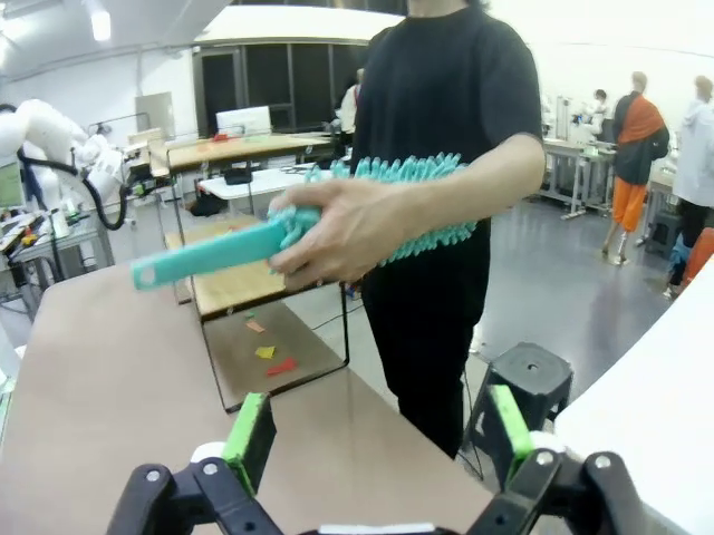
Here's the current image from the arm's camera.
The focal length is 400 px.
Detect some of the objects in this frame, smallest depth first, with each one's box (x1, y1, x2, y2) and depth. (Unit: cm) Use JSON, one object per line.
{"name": "white table", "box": [556, 259, 714, 535], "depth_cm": 45.9}
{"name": "red paper piece", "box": [266, 357, 297, 377], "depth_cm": 63.3}
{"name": "yellow paper piece", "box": [255, 347, 276, 360], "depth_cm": 66.6}
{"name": "black stool", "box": [467, 343, 573, 485], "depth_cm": 116.6}
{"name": "white table", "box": [11, 218, 114, 321], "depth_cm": 203.9}
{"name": "white table", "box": [199, 164, 330, 215], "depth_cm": 211.5}
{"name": "white table", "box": [636, 169, 675, 246], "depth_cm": 240.0}
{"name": "black stool", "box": [645, 210, 681, 259], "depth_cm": 269.4}
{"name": "white table", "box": [539, 138, 614, 221], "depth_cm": 377.8}
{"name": "white monitor", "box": [216, 106, 272, 137], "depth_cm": 401.7}

